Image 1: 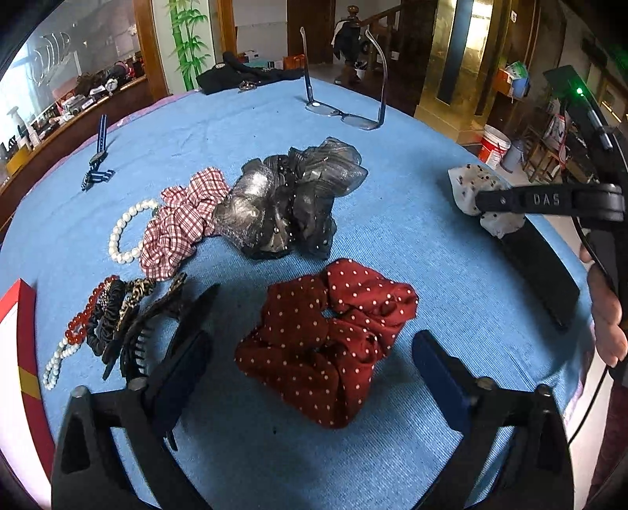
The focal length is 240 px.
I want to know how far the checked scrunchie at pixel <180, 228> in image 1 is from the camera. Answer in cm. 15.6
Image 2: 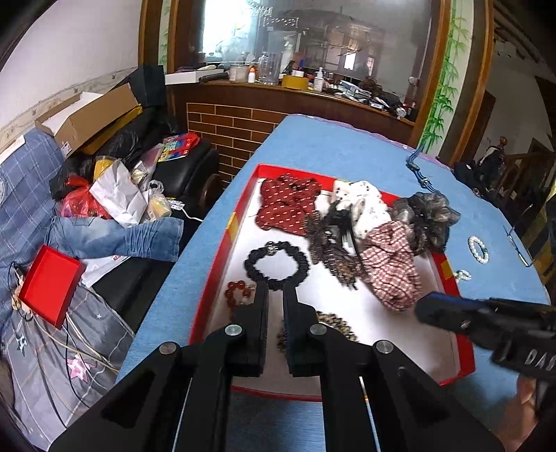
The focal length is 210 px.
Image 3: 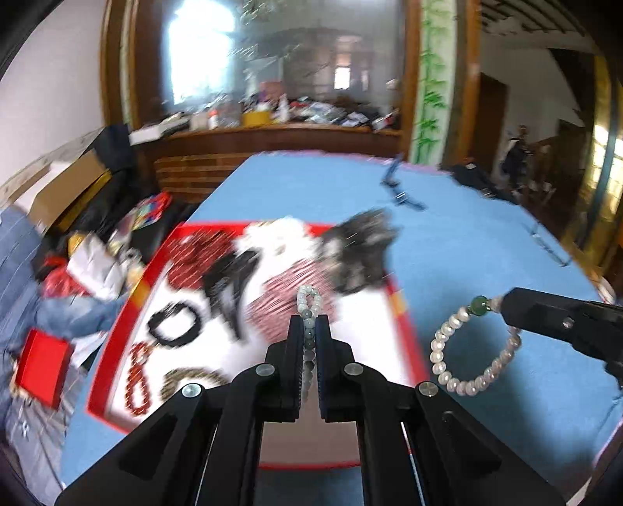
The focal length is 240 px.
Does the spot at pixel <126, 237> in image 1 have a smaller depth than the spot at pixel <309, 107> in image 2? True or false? true
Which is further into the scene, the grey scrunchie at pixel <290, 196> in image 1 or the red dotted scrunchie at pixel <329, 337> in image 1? grey scrunchie
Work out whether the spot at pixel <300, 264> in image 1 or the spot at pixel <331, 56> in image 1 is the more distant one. spot at pixel <331, 56> in image 1
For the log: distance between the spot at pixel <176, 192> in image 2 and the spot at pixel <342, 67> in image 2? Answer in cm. 92.7
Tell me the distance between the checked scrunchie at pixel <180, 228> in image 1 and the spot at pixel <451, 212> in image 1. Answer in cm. 23.8
